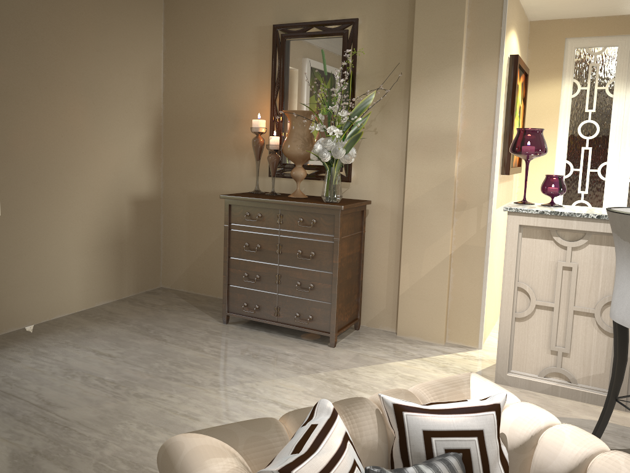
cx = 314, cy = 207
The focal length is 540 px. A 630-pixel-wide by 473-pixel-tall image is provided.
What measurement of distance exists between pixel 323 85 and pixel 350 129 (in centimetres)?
32

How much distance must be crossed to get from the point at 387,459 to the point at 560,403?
5.44 ft

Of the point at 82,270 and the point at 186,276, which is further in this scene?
the point at 186,276

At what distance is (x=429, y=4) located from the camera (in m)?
3.06

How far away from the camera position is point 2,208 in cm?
303

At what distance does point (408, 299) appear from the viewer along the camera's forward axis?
325 centimetres

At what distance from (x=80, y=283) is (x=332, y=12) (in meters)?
2.37

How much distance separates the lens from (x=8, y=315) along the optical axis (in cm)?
311

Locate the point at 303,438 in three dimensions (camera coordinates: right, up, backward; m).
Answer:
(-0.02, -0.42, -1.00)

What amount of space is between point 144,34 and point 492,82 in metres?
2.40

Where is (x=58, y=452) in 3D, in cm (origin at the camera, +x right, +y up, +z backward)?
(-92, -88, -195)

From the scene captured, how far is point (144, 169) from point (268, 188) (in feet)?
3.17

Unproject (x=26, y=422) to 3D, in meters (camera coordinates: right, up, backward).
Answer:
(-1.13, -0.85, -2.14)

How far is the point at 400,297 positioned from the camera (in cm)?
328

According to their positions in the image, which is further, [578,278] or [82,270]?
[82,270]

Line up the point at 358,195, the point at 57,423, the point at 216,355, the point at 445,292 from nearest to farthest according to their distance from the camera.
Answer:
the point at 57,423
the point at 216,355
the point at 445,292
the point at 358,195

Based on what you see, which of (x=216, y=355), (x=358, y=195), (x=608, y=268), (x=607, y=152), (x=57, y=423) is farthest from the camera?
(x=607, y=152)

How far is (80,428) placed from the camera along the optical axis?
83.1 inches

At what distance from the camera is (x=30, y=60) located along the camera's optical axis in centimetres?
310

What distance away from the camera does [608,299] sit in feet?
8.03

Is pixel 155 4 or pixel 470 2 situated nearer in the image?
pixel 470 2

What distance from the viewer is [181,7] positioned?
3.92m

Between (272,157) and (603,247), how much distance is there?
1.89m
